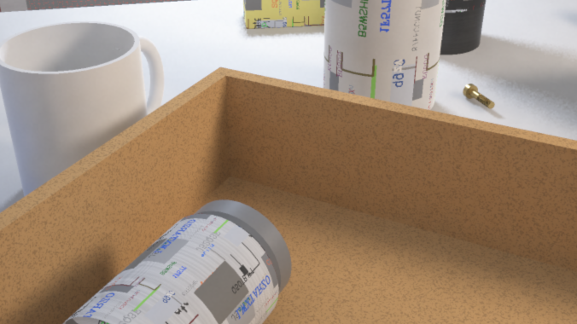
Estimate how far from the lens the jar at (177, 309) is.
roughly 11.6 inches
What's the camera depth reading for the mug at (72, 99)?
roughly 16.2 inches
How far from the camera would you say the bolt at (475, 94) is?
roughly 23.4 inches
